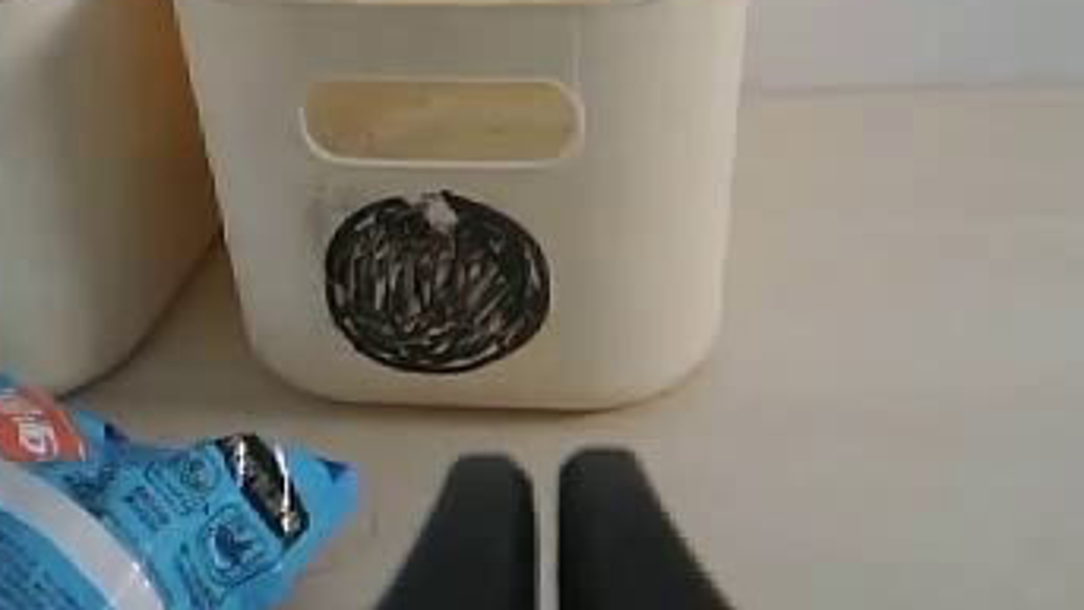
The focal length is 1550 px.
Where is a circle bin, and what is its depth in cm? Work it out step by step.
Pixel: (421, 11)
Endpoints: (197, 97), (737, 97)
Apparent span = 737 - 197 = 540 px
Physical span: about 15.7 cm
Distance from the camera = focal length * physical span / apparent span = 1550 * 15.7 / 540 = 45.1 cm
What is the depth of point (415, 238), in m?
0.454
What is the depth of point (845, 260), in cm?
56.8
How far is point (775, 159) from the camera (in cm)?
64.3
